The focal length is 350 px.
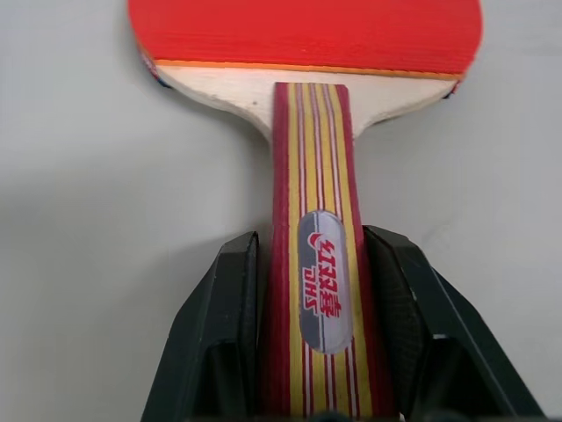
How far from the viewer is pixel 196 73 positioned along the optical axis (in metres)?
0.106

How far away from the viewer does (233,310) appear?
62 millimetres

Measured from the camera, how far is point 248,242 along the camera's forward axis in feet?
0.283

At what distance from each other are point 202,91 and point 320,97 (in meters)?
0.035

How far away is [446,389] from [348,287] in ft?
0.086

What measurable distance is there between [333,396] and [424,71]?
0.336ft

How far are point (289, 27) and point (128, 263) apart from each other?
3.56 inches

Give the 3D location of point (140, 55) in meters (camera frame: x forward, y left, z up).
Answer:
(0.124, 0.049, 0.056)

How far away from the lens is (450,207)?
0.114 metres

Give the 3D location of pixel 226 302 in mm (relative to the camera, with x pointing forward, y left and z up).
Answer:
(64, 9, -17)

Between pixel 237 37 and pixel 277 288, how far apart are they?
8.2 cm

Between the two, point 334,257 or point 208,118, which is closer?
point 334,257

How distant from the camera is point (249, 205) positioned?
109 mm

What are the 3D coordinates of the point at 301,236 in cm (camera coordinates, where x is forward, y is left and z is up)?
(8.4, -0.6, -0.6)

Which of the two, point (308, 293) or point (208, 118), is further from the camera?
point (208, 118)

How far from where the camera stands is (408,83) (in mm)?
112

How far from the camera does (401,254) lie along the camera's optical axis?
74 mm

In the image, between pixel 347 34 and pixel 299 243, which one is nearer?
pixel 299 243

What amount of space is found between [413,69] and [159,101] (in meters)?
0.087

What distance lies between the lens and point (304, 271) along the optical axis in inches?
3.10

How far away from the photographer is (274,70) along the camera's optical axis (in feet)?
0.356
